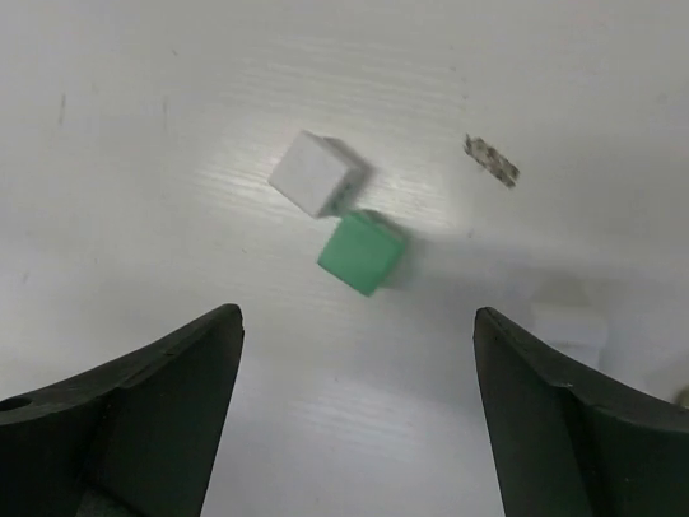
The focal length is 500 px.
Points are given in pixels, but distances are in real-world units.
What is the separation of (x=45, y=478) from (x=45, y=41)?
0.296m

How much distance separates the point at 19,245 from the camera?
30.6 centimetres

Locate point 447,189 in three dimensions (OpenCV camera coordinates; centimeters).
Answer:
(5.0, -3.4, 24.1)

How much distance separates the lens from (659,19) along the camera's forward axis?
20.9cm

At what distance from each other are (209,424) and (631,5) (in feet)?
0.780

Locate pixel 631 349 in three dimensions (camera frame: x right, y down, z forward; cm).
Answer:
(13.6, 4.3, 22.8)

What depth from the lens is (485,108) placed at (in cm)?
23.2

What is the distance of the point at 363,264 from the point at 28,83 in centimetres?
22.4

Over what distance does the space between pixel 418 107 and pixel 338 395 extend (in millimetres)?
154

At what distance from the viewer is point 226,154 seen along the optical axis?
10.52 inches

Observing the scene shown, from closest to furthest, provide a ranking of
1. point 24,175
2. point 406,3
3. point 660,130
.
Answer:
point 660,130, point 406,3, point 24,175

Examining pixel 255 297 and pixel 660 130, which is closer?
pixel 660 130

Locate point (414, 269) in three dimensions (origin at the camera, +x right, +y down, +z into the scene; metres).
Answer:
(0.035, 0.005, 0.249)

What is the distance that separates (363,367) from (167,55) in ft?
0.639

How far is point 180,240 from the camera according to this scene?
0.918 ft

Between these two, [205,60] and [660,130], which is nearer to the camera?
[660,130]

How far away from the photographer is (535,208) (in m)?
0.232

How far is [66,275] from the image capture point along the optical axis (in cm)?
30.1

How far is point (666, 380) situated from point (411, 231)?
0.140 m

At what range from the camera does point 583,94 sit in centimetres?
22.0

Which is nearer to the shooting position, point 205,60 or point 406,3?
point 406,3

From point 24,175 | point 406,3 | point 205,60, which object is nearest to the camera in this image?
point 406,3

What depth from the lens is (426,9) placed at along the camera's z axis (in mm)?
233
